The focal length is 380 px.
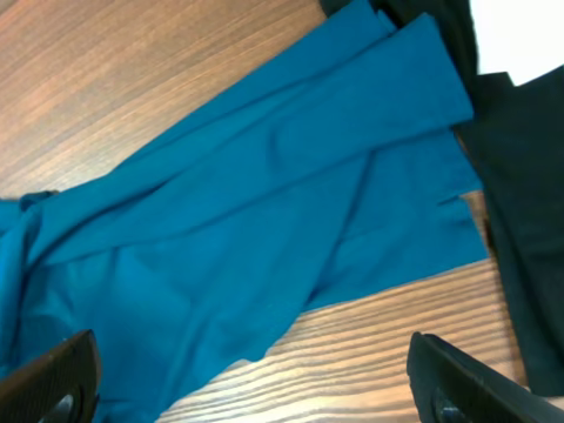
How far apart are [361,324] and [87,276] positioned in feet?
1.03

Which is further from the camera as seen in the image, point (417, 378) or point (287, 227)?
point (287, 227)

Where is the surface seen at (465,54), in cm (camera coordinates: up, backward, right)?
(13.1, -32.3, 15.3)

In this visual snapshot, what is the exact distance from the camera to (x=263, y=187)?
1.226 feet

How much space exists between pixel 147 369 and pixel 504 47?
461 mm

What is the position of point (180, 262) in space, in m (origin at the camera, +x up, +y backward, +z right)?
(-0.055, -0.405, -0.110)

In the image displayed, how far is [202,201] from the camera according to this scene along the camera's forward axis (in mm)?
388

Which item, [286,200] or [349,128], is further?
[286,200]

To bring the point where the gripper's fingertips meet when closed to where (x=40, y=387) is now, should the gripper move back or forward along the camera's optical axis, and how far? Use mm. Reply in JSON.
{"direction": "back", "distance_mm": 29}

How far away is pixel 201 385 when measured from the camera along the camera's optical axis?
39.5 centimetres

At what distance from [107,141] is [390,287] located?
0.36 m

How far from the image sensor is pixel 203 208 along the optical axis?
38.8 cm

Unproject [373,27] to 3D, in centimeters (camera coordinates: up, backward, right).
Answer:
(16.5, -34.4, 8.1)

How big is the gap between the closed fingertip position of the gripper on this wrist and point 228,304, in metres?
0.30

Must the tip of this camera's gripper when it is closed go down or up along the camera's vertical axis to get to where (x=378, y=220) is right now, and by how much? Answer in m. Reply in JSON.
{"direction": "up", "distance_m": 0.027}

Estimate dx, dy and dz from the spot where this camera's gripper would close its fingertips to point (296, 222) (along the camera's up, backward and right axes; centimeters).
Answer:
(2.4, -27.5, 1.9)

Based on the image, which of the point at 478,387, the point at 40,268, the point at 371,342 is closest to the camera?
the point at 478,387

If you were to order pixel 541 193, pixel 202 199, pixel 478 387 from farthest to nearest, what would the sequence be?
1. pixel 202 199
2. pixel 541 193
3. pixel 478 387

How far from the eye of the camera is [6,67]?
0.52 m

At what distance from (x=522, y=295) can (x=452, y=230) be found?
0.07 metres

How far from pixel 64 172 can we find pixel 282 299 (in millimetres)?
330

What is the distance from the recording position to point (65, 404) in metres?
0.08

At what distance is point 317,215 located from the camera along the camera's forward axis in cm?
36.4

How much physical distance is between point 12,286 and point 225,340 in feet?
0.89

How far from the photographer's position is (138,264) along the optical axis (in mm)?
418

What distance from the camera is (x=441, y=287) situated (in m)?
0.34
